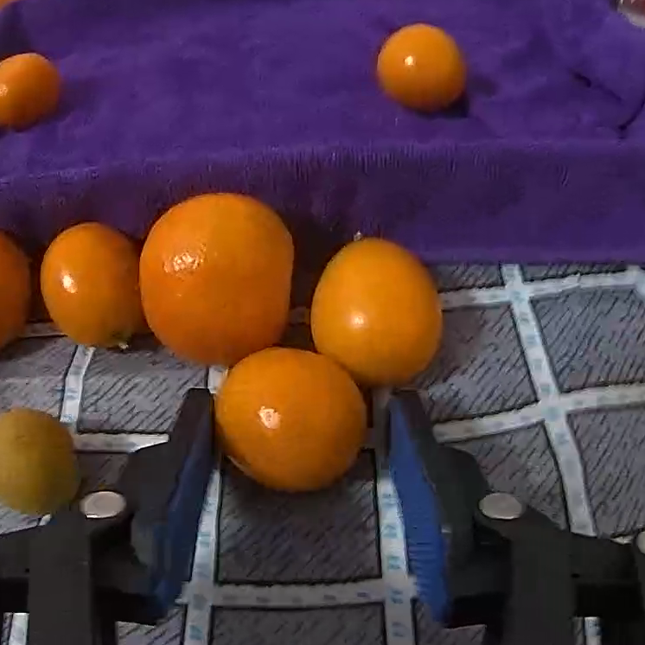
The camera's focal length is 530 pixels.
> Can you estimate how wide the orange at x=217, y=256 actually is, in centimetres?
3.6 centimeters.
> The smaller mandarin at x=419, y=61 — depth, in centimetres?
18.0 centimeters.
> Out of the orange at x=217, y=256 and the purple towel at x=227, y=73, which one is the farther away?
The purple towel.
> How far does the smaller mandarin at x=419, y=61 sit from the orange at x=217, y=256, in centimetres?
11.3 centimeters.
